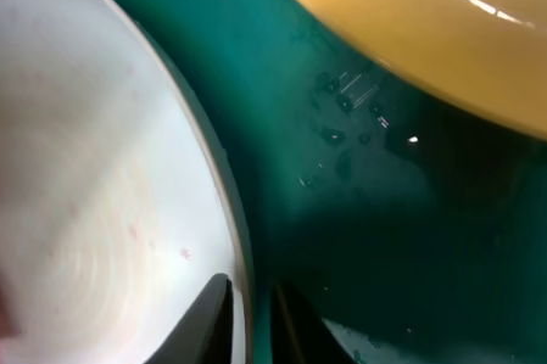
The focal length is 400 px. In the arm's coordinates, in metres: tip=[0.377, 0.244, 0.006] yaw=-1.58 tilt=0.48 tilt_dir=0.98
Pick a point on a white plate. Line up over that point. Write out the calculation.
White plate: at (16, 73)
Where the gripper would land: (258, 285)
Offset right in the image ≈ -0.084 m
Offset up in the image ≈ 0.053 m
Image right, in the arm's axes = (cos(yaw), sin(yaw)) = (cos(-1.58), sin(-1.58)) = (-0.009, -1.000)
Image up, in the arm's axes = (-sin(yaw), cos(yaw)) = (1.000, -0.009)
Move = offset right * image right + offset up * image up = -0.084 * (-0.009, -1.000) + 0.053 * (1.000, -0.009) = (0.054, 0.084) m
Goal = tip + move = (0.377, 0.244) + (0.054, 0.084) = (0.431, 0.328) m
Length of the move = sqrt(0.054^2 + 0.084^2) = 0.100 m
Lined up to begin with (within 0.02 m)? 0.100 >= 0.02, so no
